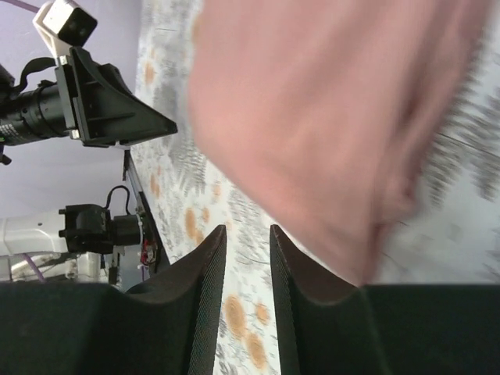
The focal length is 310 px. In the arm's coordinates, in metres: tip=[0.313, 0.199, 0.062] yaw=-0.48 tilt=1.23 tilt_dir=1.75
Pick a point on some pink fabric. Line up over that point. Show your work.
Pink fabric: at (320, 98)
Spot straight below the gripper: (309, 224)
Error right in the image ≈ 0.013 m
Error up in the image ≈ 0.066 m
Image right, in the arm's axes = (cos(yaw), sin(yaw)) = (cos(-0.48), sin(-0.48)) = (0.887, -0.462)
Image up, in the arm's axes = (-sin(yaw), cos(yaw)) = (0.462, 0.887)
Move = error right * image right + error up * image up = 0.013 * (0.887, -0.462) + 0.066 * (0.462, 0.887) = (0.042, 0.053) m
Target = tip + move = (0.313, 0.199) + (0.042, 0.053) = (0.355, 0.252) m
Distance to move = sqrt(0.042^2 + 0.053^2) = 0.068 m
Lined up before the move (within 0.02 m)? 0.068 >= 0.02, so no
